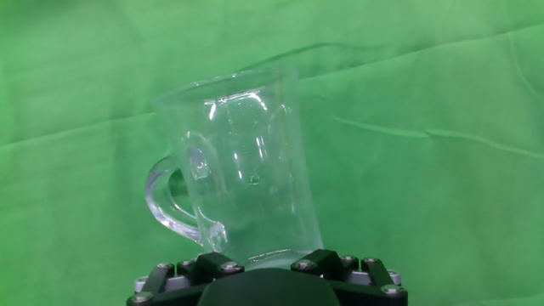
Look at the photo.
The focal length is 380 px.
Is the cup near column 243, row 166 farther from the camera than the spot at pixel column 34, row 132?
(A) No
(B) Yes
(A)
How far from the camera would you say the spot at pixel column 461, row 274 is?
(A) 89 millimeters
(B) 262 millimeters
(C) 153 millimeters
(D) 450 millimeters
(B)
What depth would a depth sensor at the camera report for the spot at pixel column 321, row 215?
(A) 447 millimeters
(B) 264 millimeters
(B)
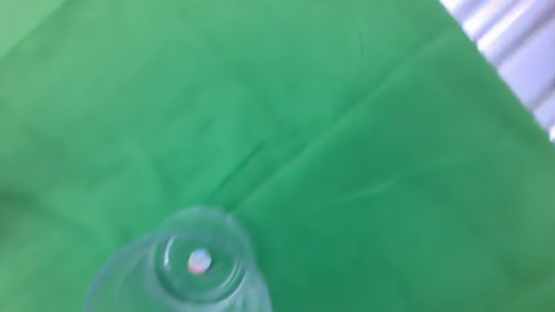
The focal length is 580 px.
How far from the camera would you say the spot at pixel column 79, row 95 is?
(A) 775 millimeters
(B) 390 millimeters
(B)
What depth would a depth sensor at the camera report for the cup near column 187, row 294?
(A) 620 millimeters
(B) 403 millimeters
(C) 170 millimeters
(D) 262 millimeters
(B)
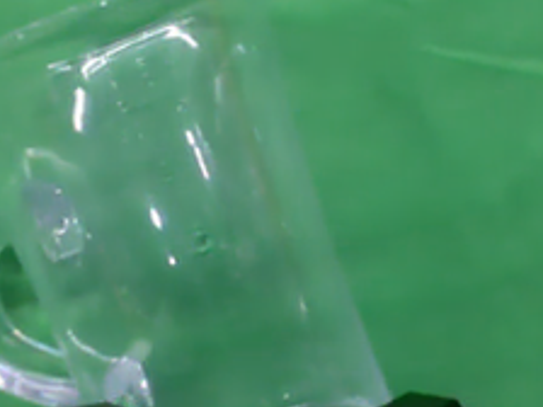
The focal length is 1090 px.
How far from the camera would you say the spot at pixel column 449, row 158 is?
(A) 148 millimeters
(B) 209 millimeters
(C) 295 millimeters
(D) 417 millimeters
(C)
What depth would a depth sensor at the camera report for the spot at pixel column 275, row 371?
(A) 525 millimeters
(B) 268 millimeters
(B)
